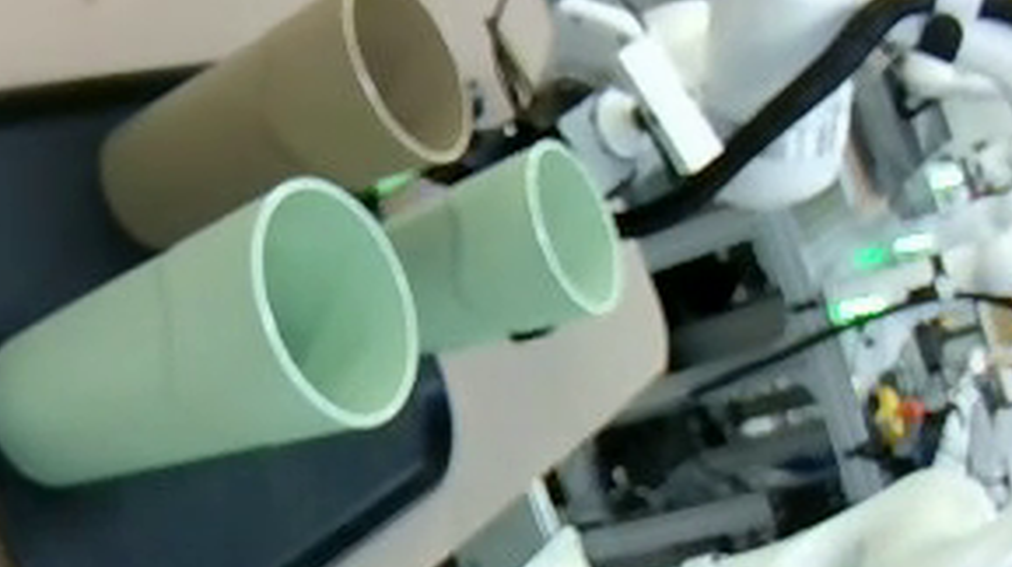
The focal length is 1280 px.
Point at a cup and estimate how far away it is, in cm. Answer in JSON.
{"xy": [348, 99], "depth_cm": 49.8}
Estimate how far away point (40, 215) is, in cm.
55.1
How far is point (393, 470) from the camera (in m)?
0.711
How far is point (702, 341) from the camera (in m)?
2.507
